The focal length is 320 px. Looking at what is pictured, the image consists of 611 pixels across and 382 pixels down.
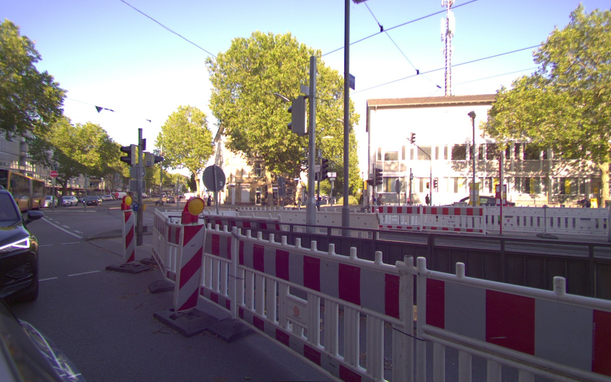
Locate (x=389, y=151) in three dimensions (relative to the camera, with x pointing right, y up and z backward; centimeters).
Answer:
(1052, 451, -3793)

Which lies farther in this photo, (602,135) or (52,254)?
(602,135)

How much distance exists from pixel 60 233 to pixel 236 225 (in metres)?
11.0

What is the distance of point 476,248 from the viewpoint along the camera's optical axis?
379 inches

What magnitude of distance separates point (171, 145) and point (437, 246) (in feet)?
184

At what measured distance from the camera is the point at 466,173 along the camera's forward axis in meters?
36.2

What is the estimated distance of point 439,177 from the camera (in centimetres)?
3683

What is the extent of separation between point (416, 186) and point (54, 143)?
67001 millimetres

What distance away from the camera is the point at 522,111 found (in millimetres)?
26815

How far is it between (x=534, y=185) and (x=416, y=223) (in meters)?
30.4

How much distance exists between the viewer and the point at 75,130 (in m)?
64.0

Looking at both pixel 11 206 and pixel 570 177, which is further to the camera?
pixel 570 177

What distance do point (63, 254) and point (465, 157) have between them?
124ft

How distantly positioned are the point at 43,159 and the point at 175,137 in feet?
86.8

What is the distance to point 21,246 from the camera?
13.5 feet

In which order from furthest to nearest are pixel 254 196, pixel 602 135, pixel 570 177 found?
pixel 254 196, pixel 570 177, pixel 602 135

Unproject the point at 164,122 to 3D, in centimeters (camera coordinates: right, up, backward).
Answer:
(-2848, 1374, -6625)

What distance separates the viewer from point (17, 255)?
395cm

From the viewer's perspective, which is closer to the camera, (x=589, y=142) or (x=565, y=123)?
(x=565, y=123)

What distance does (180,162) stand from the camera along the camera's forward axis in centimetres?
6210

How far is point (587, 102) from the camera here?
92.0ft

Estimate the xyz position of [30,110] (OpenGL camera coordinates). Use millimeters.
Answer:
(-28873, 8241, -33877)

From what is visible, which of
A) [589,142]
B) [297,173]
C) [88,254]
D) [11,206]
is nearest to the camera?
[11,206]
